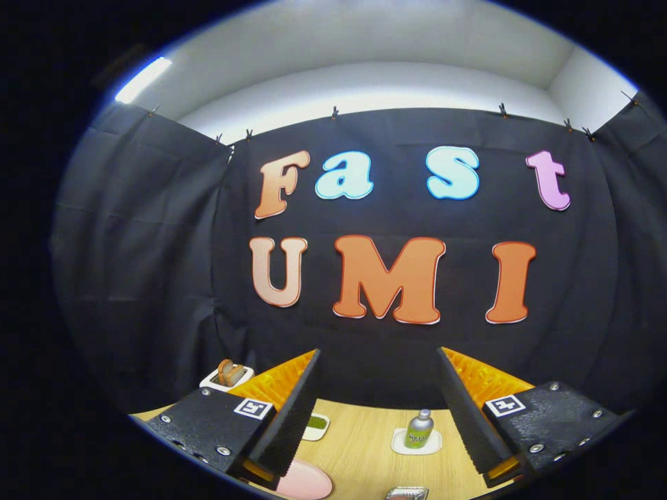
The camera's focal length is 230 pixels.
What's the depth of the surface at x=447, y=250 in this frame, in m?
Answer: 0.630 meters
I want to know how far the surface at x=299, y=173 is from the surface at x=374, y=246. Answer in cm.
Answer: 49.4 centimeters
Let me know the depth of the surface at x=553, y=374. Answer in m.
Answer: 0.387 meters
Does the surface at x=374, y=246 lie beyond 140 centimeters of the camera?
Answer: no
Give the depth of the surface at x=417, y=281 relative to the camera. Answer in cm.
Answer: 65.2 centimeters
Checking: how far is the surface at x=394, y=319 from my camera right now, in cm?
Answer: 66.9 centimeters
